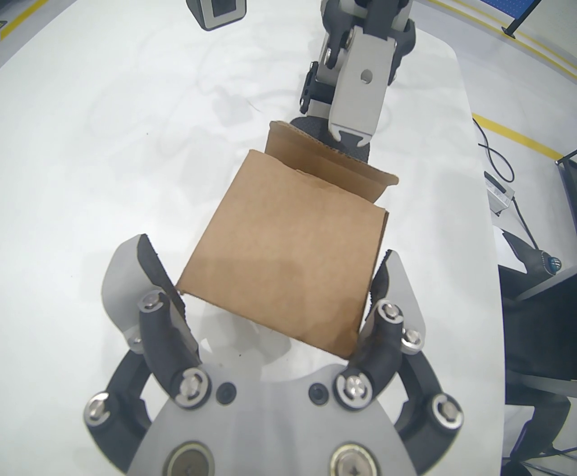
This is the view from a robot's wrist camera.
I'd like to know the width of the cardboard.
1) 1.7 centimetres
2) 8.2 centimetres
3) 0.8 centimetres
4) 3.8 centimetres
Answer: 2
